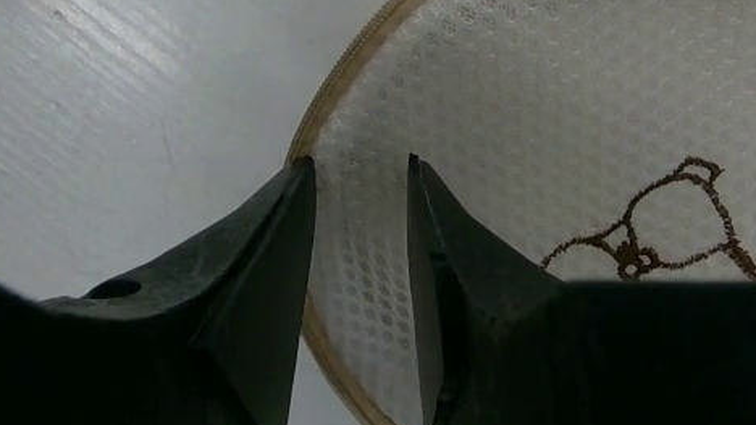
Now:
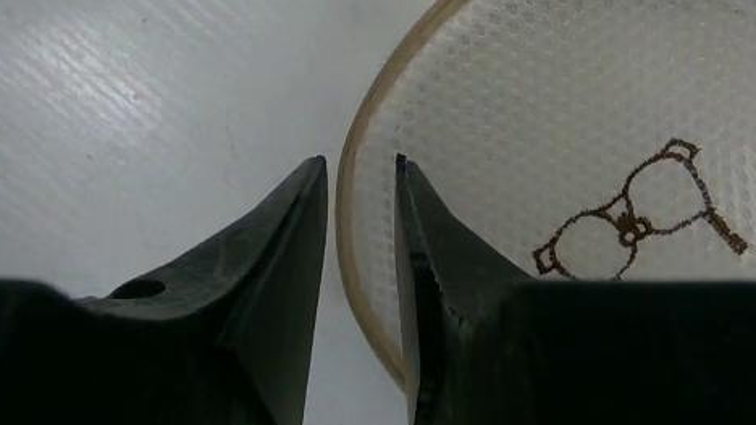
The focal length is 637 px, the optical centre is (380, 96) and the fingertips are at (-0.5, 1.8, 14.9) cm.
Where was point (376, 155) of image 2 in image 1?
[330, 170]
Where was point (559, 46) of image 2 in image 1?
[547, 46]
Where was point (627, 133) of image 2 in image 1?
[632, 149]
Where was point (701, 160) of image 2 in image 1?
[725, 183]
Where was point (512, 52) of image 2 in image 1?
[490, 53]
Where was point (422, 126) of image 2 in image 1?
[383, 138]
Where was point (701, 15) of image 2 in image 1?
[732, 8]
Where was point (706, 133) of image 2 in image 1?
[733, 150]
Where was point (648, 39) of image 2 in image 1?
[662, 37]
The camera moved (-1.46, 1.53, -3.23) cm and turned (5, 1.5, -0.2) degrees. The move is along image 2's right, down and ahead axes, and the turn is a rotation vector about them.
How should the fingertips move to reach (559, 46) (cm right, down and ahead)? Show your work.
Same point in image 1: (547, 46)
Lens distortion: small
Without the rotation = (547, 46) rotated by (-5, -1.5, 0.2) degrees = (529, 102)
Parallax in y = 102 - 46 = 56 px
Pixels from centre = 102 - 96 = 6 px
Depth = (focal length * move down - pixels from centre * move ahead) / parallax = (637 * 1.53 - 6 * (-3.23)) / 56 = (974.61 - (-19.38)) / 56 = 993.99 / 56 = 17.7 cm
Right of the camera = (x - centre x) * depth / focal length = (559 - 380) * 17.7 / 637 = 5.0 cm
Down from the camera = (y - centre y) * depth / focal length = (46 - 96) * 17.7 / 637 = -1.4 cm
Offset = (right, down, depth) - fingertips = (5.0, -1.4, 17.7) - (-0.5, 1.8, 14.9) = (5.5, -3.2, 2.8) cm
Is that point where the fingertips would close? no
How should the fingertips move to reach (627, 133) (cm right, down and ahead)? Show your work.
Same point in image 1: (632, 149)
Lens distortion: small
Without the rotation = (632, 149) rotated by (-5, -1.5, 0.2) degrees = (615, 206)
Parallax in y = 206 - 133 = 73 px
Pixels from centre = 206 - 96 = 110 px
Depth = (focal length * move down - pixels from centre * move ahead) / parallax = (637 * 1.53 - 110 * (-3.23)) / 73 = (974.61 - (-355.3)) / 73 = 1329.91 / 73 = 18.2 cm
Right of the camera = (x - centre x) * depth / focal length = (627 - 380) * 18.2 / 637 = 7.1 cm
Down from the camera = (y - centre y) * depth / focal length = (133 - 96) * 18.2 / 637 = 1.1 cm
Offset = (right, down, depth) - fingertips = (7.1, 1.1, 18.2) - (-0.5, 1.8, 14.9) = (7.6, -0.7, 3.3) cm
Is that point where the fingertips would close? no
